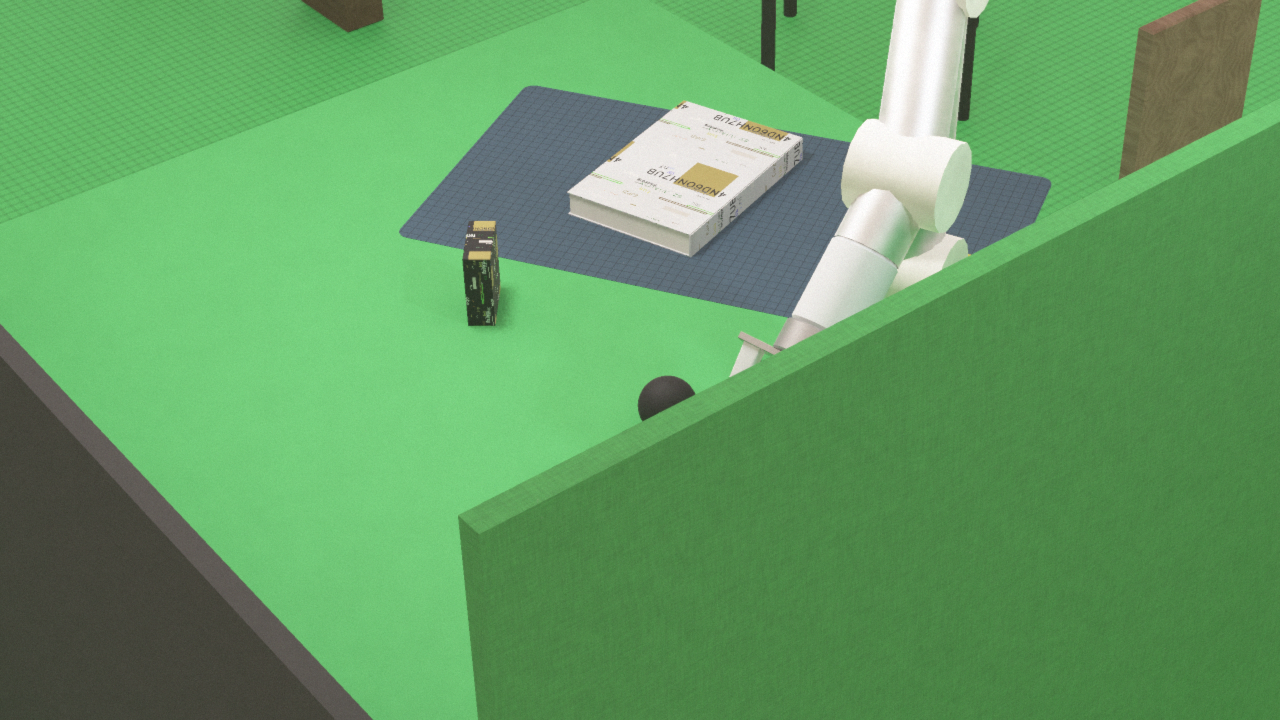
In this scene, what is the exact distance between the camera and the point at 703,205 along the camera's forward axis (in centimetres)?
226.3

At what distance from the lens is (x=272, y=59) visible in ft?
14.283

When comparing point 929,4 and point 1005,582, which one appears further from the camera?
point 929,4

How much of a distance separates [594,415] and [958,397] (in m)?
0.720

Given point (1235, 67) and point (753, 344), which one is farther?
point (1235, 67)

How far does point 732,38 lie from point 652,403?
2524mm

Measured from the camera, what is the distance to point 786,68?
4.274 metres

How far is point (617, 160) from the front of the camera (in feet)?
7.680

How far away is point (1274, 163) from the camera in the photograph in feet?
4.791

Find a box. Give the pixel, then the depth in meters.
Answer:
[481, 273], 2.106 meters

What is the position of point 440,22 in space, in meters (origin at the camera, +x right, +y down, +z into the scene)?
(-0.422, -0.713, 4.466)

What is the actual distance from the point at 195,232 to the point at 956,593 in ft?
3.709

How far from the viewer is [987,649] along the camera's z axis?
152.9 centimetres

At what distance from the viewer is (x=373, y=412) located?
2036 millimetres

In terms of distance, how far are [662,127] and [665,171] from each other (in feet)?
0.310

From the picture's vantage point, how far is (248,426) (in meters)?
2.023

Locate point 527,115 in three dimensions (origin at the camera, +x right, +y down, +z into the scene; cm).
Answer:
(-13.2, -28.7, 248.0)

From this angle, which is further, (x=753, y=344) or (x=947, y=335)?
(x=753, y=344)
